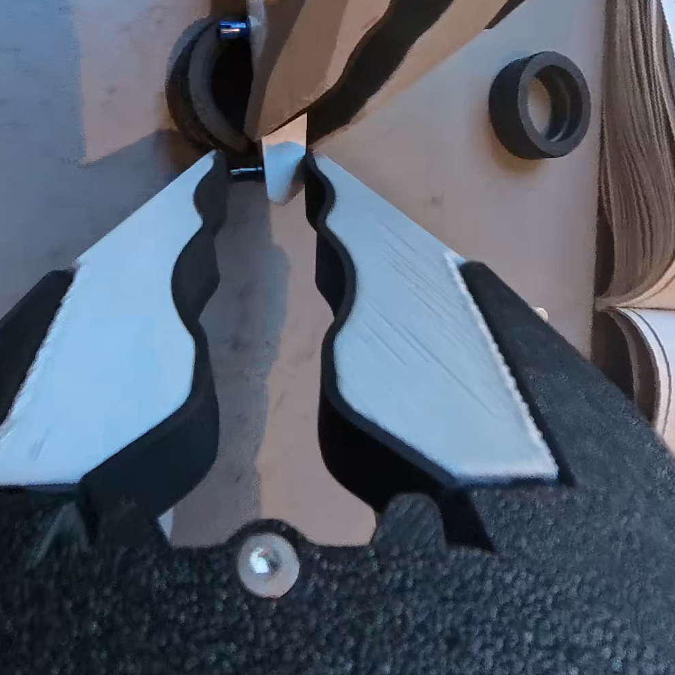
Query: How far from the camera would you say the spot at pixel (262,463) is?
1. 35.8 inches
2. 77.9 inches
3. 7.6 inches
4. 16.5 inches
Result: 3. 7.6 inches
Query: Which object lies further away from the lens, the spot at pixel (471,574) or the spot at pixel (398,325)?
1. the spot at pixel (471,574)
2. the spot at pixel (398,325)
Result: 2. the spot at pixel (398,325)
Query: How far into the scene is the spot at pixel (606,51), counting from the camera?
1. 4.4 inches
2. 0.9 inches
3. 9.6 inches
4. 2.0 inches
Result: 3. 9.6 inches
